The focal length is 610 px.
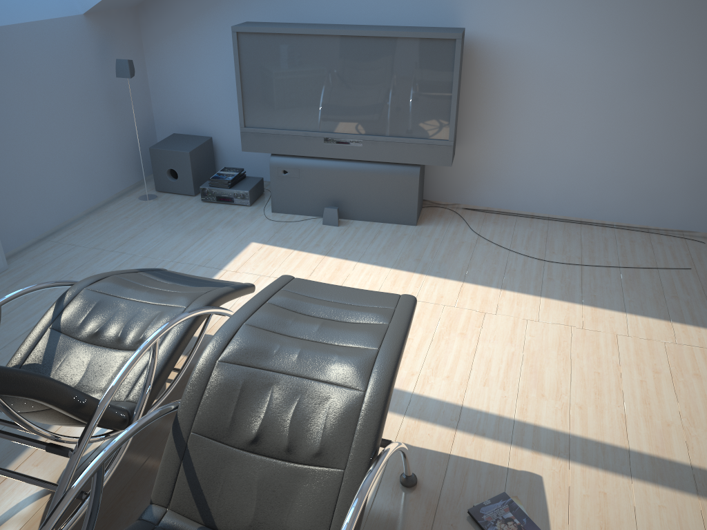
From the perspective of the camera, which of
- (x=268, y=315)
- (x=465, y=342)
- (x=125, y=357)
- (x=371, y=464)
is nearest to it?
(x=371, y=464)

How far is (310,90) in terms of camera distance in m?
4.61

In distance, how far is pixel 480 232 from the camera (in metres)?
4.75

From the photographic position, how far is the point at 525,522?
7.70ft

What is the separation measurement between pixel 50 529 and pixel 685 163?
15.0 ft

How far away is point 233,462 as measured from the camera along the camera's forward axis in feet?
6.65

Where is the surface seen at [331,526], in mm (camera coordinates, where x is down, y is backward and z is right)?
(799, -1866, -68)

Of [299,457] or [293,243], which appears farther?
[293,243]

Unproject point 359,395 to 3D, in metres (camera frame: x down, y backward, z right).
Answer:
(0.43, -2.03, 0.02)

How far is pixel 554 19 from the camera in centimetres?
434

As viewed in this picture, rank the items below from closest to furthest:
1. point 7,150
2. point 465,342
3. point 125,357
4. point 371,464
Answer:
1. point 371,464
2. point 125,357
3. point 465,342
4. point 7,150

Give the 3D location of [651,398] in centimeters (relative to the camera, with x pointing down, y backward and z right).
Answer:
(66, -303, 147)

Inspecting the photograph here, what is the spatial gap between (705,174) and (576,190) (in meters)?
0.89

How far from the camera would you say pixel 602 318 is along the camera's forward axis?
12.0 ft

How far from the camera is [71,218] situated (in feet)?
16.1

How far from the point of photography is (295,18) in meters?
4.90

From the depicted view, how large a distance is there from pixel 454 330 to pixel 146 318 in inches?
67.9

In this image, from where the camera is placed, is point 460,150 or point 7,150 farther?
point 460,150

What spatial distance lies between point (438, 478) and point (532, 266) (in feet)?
6.91

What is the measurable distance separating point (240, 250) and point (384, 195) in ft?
3.95

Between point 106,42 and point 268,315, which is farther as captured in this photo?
point 106,42

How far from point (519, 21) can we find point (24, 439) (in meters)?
4.04

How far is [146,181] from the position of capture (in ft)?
18.9
